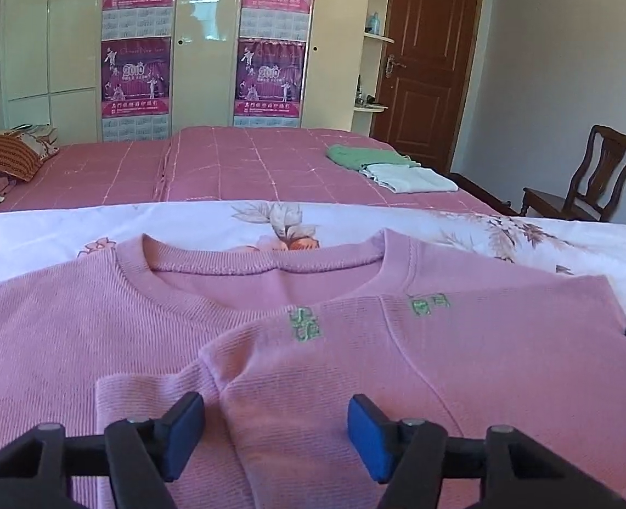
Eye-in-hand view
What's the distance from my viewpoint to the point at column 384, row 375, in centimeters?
approx. 16.3cm
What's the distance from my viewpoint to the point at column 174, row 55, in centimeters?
approx. 184.2cm
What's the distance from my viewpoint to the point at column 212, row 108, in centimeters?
approx. 204.1cm
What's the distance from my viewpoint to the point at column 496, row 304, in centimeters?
approx. 22.8cm
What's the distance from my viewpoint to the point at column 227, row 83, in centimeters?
approx. 200.6cm
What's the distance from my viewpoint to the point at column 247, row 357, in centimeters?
approx. 16.0cm
